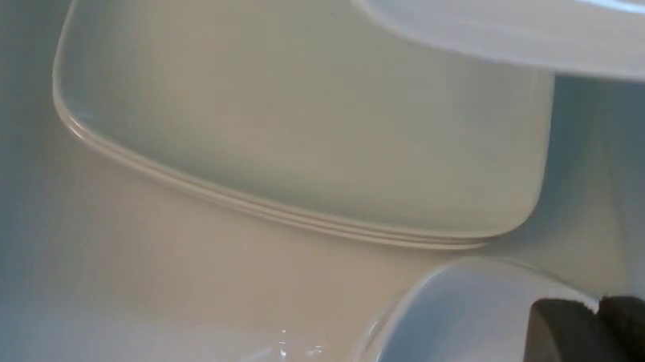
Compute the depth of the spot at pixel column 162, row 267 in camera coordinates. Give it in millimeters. 334 mm
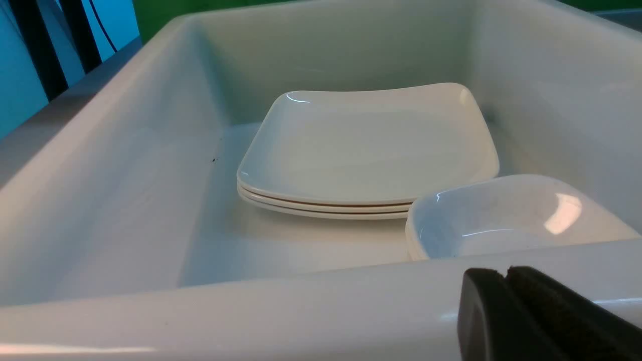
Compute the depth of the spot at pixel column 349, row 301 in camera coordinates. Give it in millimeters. 140 mm
